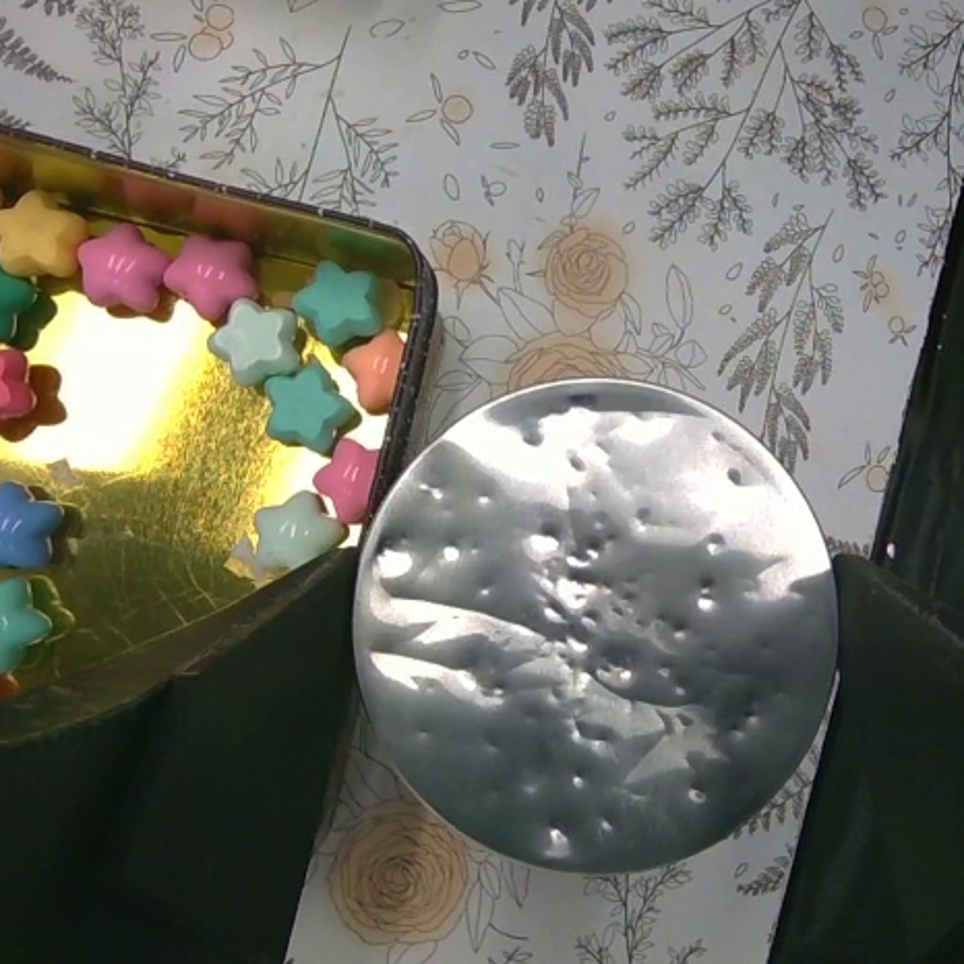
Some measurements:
Q1. At what distance from the camera does the round silver lid appear (cm)? Roughly is fine. Number only.
A1. 13

Q2. is the round silver lid over 13 cm wide
Yes or no?
A2. No

